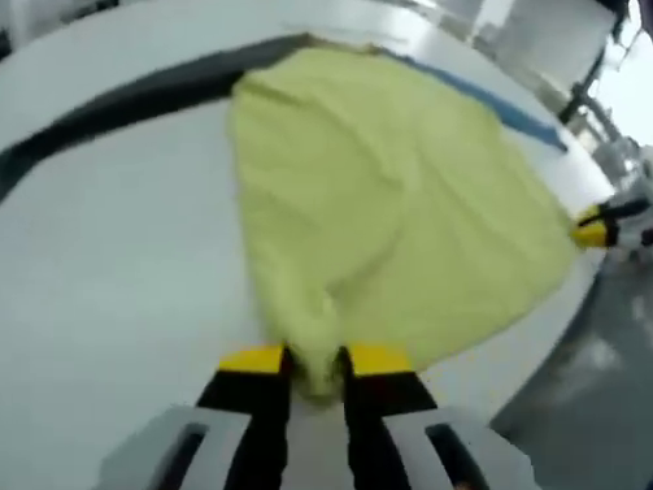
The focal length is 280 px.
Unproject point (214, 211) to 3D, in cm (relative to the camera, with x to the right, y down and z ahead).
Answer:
(-6.6, -2.0, 15.4)

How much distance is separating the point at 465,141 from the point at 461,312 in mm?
200

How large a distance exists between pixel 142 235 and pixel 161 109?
0.138 m

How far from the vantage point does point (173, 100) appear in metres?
0.199

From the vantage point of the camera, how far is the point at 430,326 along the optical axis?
0.143 meters

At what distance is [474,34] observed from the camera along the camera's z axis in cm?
262.2

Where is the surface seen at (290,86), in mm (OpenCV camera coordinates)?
(-34, -153, 236)

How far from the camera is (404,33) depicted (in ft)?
1.719

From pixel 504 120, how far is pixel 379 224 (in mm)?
367

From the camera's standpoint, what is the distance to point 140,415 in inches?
3.50

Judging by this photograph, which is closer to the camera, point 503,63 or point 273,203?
point 273,203

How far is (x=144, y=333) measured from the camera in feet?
0.361

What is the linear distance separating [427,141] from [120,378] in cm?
29.3

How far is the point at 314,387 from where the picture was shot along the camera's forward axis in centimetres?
11.0

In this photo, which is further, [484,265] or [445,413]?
[484,265]

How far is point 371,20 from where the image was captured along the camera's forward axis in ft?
1.743

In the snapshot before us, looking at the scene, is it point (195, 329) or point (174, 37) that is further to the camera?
point (174, 37)

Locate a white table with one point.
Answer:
(82, 289)
